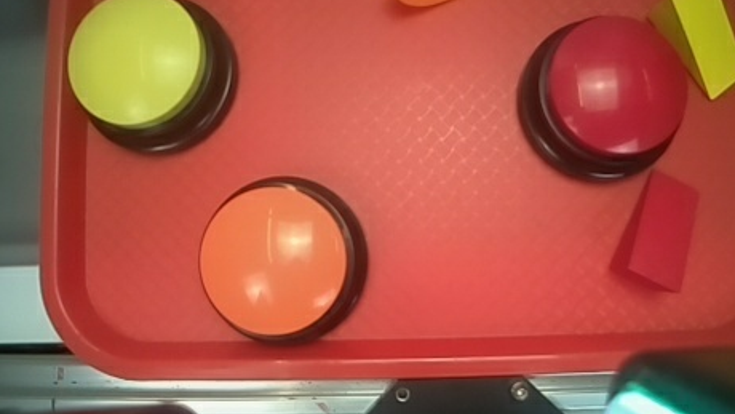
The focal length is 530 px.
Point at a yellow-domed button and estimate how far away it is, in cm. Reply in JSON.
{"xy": [139, 63], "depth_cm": 25.6}
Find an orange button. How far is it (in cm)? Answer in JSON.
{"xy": [274, 259], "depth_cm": 24.7}
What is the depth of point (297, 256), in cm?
24.8
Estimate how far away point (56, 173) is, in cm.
27.0
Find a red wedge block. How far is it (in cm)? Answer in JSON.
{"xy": [657, 229], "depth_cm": 28.0}
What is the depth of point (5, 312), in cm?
28.5
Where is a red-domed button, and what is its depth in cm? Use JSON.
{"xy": [609, 91], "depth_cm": 25.8}
